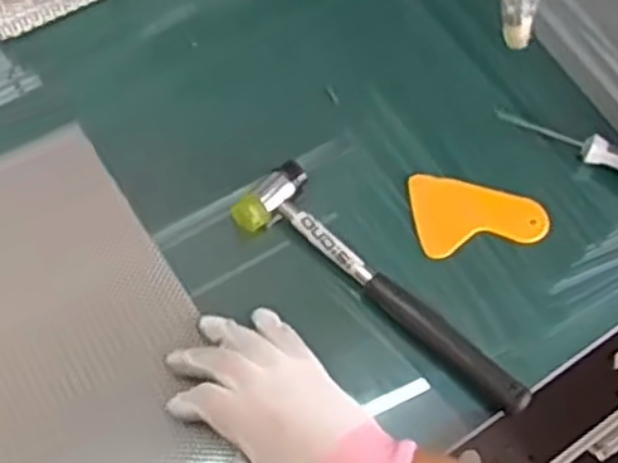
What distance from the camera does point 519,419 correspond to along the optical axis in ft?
4.043

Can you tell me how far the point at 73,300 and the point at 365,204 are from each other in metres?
0.529

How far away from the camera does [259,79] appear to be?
0.993 meters

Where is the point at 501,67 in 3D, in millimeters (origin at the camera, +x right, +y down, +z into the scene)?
(184, -157, 801)

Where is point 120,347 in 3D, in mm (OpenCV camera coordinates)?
(-175, 108, 771)

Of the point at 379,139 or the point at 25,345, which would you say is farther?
the point at 379,139

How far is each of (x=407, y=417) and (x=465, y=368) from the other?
698 millimetres

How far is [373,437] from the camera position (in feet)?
1.708

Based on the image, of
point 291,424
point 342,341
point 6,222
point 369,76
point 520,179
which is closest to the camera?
point 291,424

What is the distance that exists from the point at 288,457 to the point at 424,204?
23.3 cm

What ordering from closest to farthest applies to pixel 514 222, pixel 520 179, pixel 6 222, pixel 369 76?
pixel 514 222
pixel 6 222
pixel 520 179
pixel 369 76

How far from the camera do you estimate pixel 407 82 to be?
36.19 inches

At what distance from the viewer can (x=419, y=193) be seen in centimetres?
64.3

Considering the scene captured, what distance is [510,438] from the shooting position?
124.9 cm

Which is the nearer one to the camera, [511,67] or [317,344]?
[511,67]

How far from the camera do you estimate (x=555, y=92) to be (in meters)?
0.751

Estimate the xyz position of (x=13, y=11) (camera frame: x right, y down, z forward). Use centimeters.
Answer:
(-24.1, -17.9, 67.8)

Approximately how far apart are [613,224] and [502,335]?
238mm

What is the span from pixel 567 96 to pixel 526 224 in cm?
16.2

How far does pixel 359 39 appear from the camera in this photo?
3.051 feet

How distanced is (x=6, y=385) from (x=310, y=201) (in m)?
0.590

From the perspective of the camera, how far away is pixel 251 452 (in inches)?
19.73

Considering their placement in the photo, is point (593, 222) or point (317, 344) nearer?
point (593, 222)
